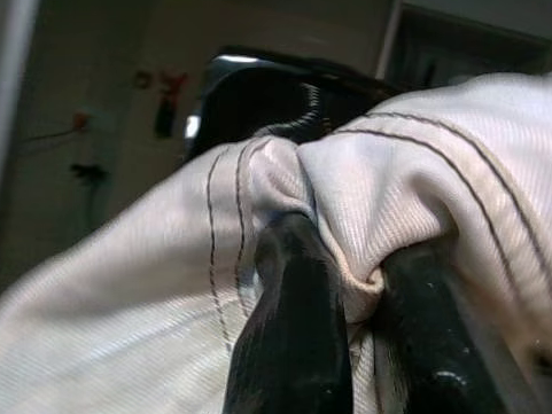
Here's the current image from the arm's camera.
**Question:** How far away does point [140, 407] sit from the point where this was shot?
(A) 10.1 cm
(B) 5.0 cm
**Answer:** (A)

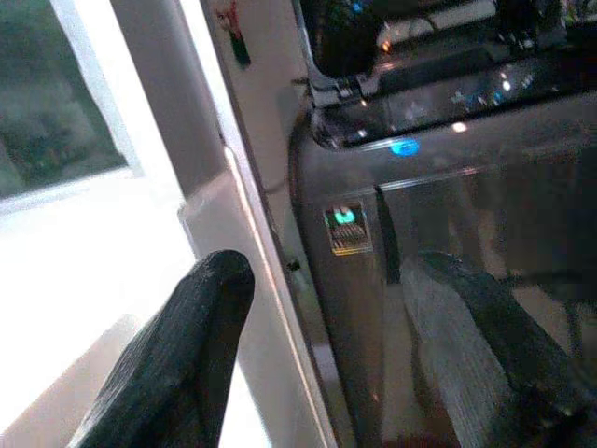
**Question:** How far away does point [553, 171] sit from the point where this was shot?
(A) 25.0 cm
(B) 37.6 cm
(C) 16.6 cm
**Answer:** (B)

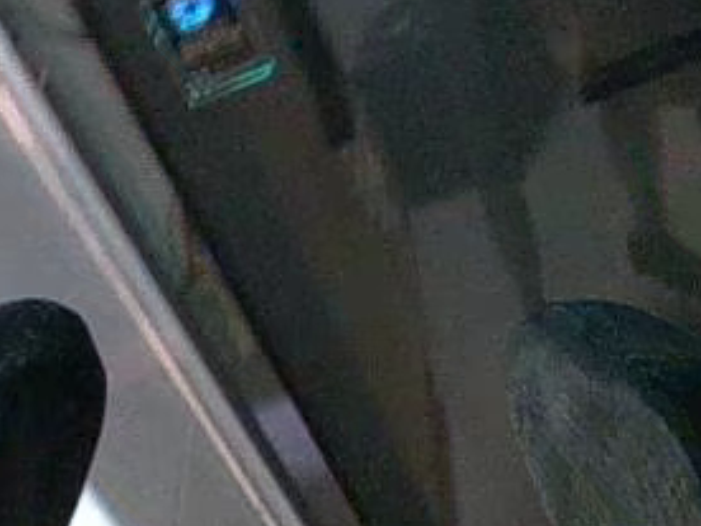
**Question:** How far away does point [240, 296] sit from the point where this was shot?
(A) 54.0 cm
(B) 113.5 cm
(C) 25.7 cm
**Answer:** (A)

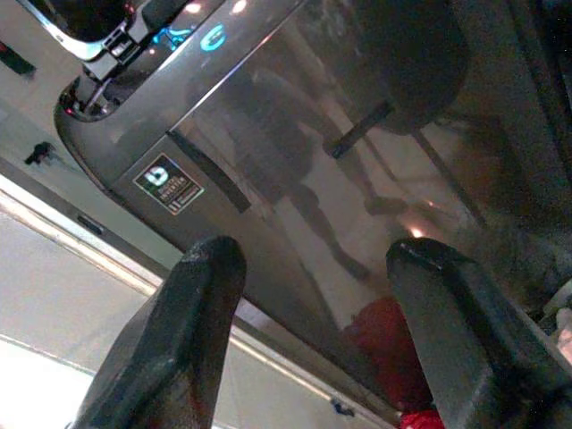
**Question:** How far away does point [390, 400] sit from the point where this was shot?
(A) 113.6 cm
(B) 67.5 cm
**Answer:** (B)

